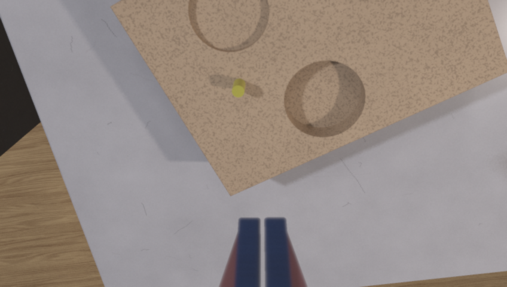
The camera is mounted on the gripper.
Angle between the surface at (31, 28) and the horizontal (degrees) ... 0
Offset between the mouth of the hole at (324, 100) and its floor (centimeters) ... 1.4
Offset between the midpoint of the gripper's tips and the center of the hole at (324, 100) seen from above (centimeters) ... 3.5
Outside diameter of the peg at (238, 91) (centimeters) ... 0.6
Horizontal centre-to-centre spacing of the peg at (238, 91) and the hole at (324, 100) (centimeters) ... 4.6
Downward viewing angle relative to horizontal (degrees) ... 65
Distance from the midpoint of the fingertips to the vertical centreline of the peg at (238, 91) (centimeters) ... 1.6
